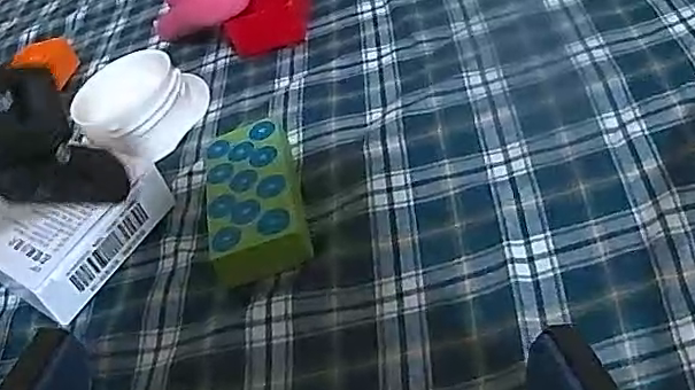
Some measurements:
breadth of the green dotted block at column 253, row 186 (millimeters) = 31
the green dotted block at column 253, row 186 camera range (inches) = 8.9
